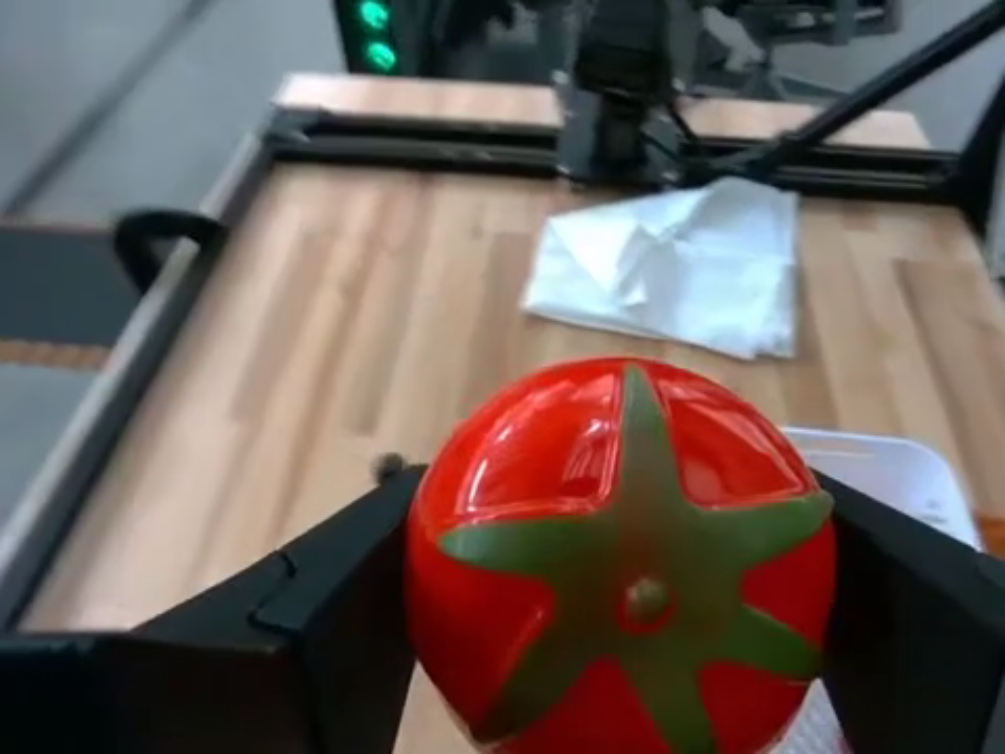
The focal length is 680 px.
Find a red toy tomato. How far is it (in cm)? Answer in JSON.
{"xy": [620, 553], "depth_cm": 7.2}
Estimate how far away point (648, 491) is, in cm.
7.4
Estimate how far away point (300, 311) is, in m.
0.584
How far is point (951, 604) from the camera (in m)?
0.065
